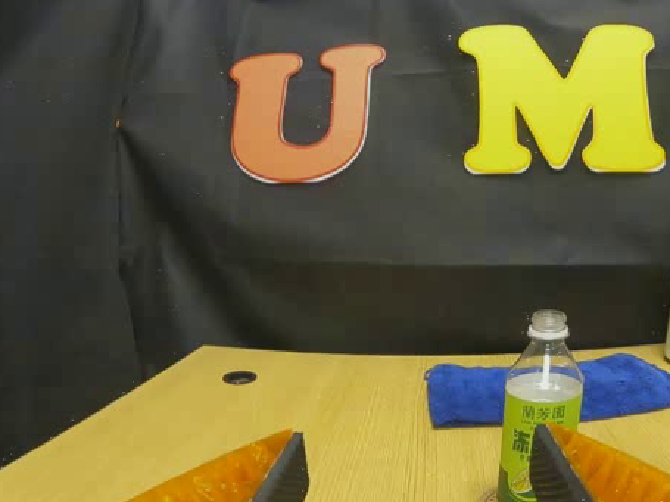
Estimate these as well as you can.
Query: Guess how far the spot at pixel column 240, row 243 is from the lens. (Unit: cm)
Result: about 81.1 centimeters
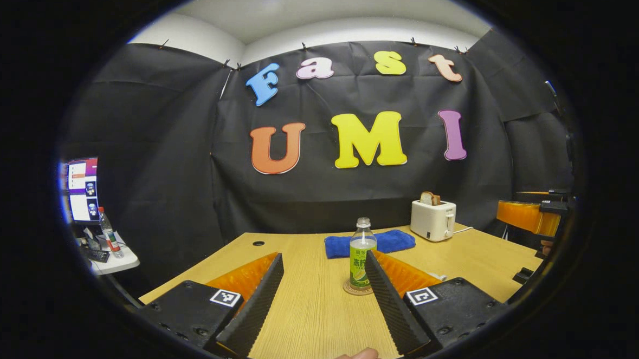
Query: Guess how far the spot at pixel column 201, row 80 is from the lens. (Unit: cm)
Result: about 68.8 centimeters
